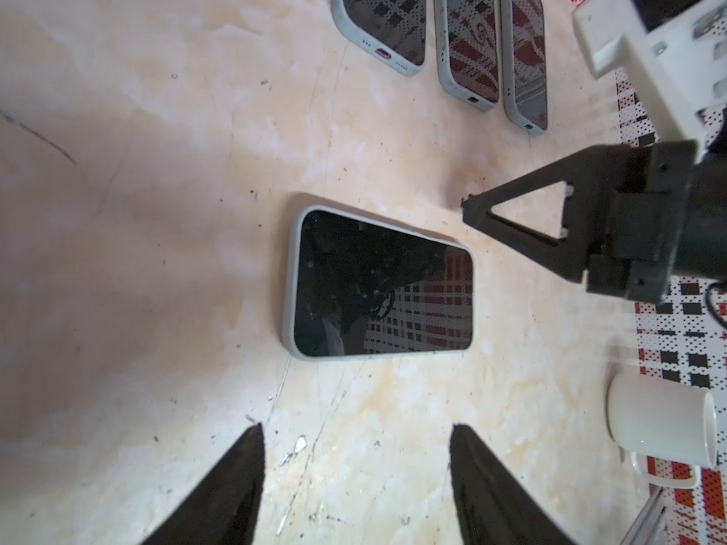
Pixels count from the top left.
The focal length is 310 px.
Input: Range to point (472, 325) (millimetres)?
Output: 235 mm
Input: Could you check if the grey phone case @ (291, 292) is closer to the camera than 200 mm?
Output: yes
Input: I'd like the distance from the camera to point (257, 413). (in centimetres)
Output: 14.3 cm
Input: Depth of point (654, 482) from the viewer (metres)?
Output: 0.430 m
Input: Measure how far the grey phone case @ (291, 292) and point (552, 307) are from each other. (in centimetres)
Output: 30.2 cm
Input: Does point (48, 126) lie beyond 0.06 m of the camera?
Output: yes
